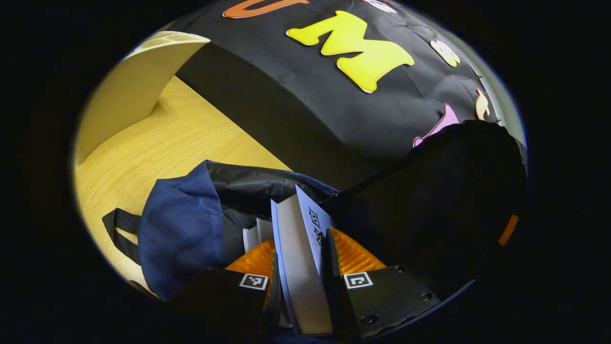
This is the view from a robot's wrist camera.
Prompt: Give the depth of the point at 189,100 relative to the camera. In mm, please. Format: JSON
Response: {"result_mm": 269}

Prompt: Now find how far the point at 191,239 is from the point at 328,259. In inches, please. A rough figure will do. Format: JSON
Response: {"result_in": 5}

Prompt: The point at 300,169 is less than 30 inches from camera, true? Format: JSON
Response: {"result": true}

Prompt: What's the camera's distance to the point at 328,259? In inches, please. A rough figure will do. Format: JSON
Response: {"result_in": 4}

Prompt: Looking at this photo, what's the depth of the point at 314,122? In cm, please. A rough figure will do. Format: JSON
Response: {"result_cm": 39}

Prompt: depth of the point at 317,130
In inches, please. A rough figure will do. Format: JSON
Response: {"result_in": 16}

